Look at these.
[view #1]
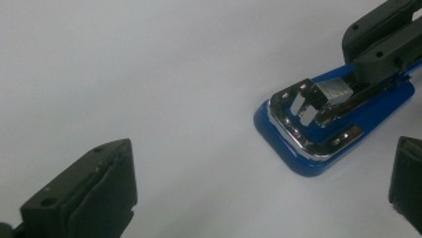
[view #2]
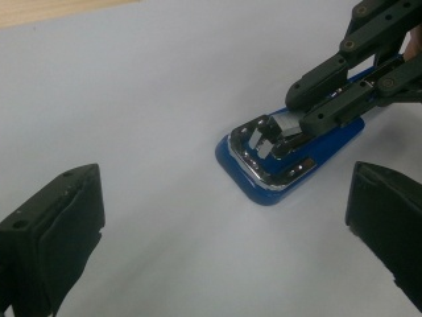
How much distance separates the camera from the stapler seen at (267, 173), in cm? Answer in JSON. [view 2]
{"answer_cm": 18.5}
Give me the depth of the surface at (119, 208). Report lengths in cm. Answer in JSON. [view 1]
{"answer_cm": 8.3}
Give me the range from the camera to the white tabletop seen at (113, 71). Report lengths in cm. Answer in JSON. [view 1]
{"answer_cm": 20.5}
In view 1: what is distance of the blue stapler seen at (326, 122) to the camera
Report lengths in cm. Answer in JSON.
{"answer_cm": 16.8}
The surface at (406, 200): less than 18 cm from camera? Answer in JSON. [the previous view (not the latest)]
{"answer": true}
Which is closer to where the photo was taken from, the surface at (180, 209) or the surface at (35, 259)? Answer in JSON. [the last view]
{"answer": "surface at (35, 259)"}
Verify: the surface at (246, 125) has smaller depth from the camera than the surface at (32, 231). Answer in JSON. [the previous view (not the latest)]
{"answer": false}
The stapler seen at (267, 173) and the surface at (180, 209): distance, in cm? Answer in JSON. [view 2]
{"answer_cm": 6.0}
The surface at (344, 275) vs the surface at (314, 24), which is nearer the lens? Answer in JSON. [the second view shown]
{"answer": "surface at (344, 275)"}
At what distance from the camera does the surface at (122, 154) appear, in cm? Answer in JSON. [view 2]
{"answer_cm": 18.8}
